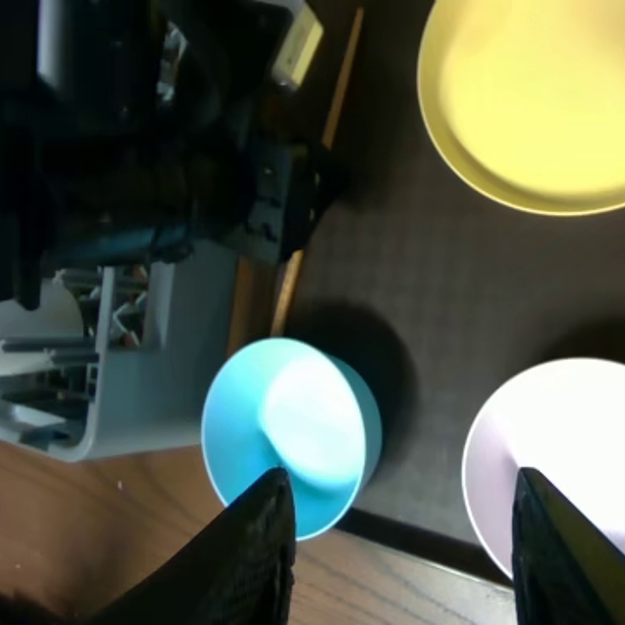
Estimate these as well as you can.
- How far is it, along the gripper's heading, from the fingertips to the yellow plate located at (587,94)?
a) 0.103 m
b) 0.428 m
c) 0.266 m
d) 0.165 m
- c
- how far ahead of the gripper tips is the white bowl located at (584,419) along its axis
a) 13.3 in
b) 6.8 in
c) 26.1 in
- b
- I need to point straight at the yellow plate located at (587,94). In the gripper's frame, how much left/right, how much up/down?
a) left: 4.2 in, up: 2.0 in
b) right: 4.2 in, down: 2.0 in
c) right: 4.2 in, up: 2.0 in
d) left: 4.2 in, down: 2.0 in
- c
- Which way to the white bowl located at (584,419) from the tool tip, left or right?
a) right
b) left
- a
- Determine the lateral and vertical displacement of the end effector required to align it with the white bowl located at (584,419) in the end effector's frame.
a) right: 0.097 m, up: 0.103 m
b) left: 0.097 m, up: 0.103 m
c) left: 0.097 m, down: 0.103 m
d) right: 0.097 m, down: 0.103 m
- d
